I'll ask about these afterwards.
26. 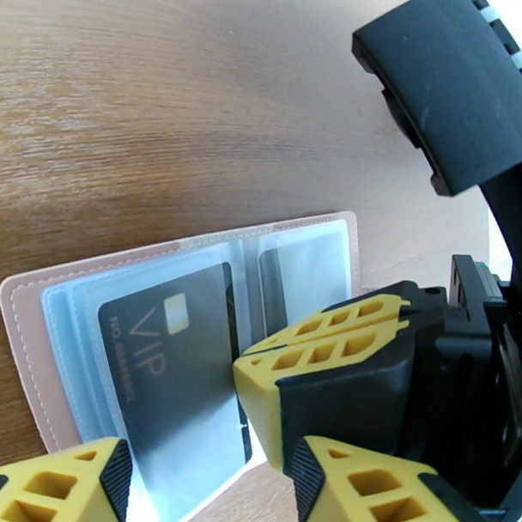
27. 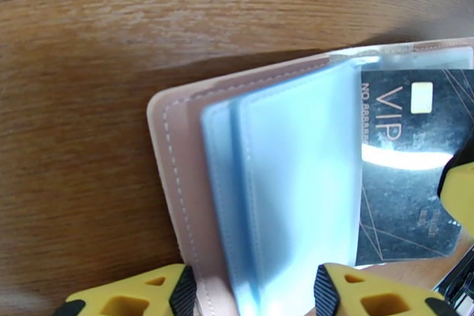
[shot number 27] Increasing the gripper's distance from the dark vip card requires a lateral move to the left.
